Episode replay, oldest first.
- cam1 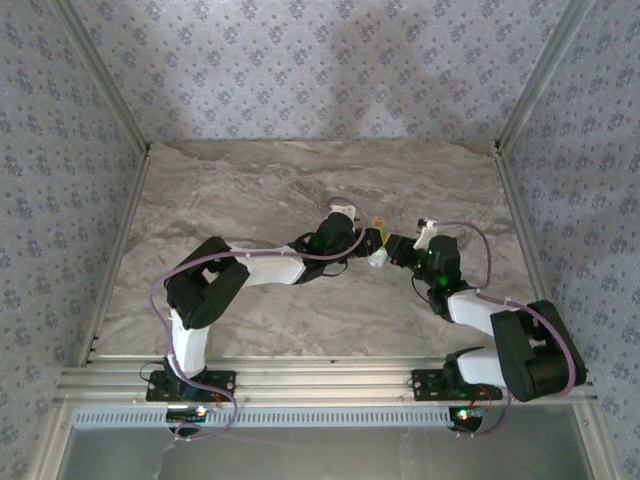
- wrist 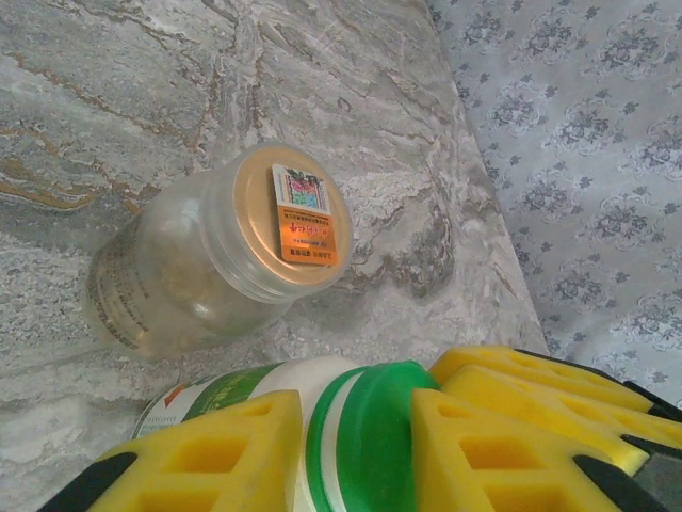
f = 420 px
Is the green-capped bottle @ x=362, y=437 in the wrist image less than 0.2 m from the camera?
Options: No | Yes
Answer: Yes
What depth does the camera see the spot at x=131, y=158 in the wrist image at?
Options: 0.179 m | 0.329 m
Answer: 0.179 m
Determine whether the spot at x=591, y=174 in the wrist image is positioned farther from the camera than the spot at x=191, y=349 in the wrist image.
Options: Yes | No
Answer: Yes
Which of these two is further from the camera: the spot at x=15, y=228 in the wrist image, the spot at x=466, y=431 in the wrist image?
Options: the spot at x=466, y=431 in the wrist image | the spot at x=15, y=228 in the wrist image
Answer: the spot at x=15, y=228 in the wrist image
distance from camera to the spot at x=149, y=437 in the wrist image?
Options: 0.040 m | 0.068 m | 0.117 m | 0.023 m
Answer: 0.068 m
